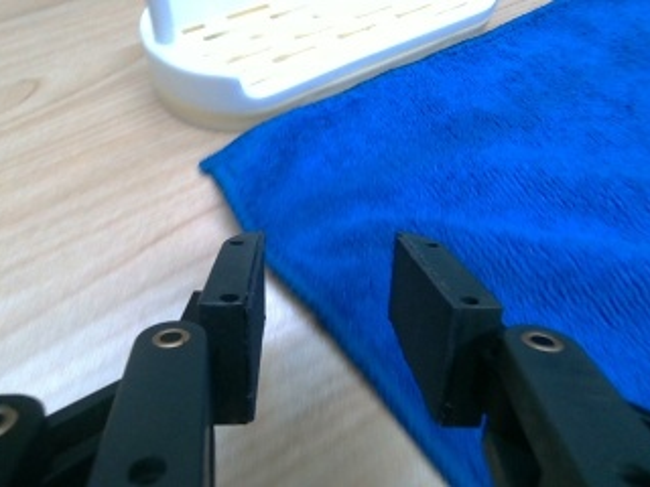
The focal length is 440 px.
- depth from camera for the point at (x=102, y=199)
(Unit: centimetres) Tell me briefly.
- 14.1 cm from the camera.
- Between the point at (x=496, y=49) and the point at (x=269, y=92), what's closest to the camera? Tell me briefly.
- The point at (x=269, y=92), by the look of it.
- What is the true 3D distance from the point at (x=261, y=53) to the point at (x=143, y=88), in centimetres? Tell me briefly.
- About 5.0 cm, straight-line.
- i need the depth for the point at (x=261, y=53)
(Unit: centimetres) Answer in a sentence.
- That's 17.1 cm.
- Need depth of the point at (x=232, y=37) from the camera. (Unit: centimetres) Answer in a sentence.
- It's 17.5 cm away.
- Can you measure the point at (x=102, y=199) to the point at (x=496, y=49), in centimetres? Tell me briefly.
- About 17.9 cm.
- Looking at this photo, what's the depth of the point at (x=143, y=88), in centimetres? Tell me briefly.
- Roughly 17.2 cm from the viewpoint.
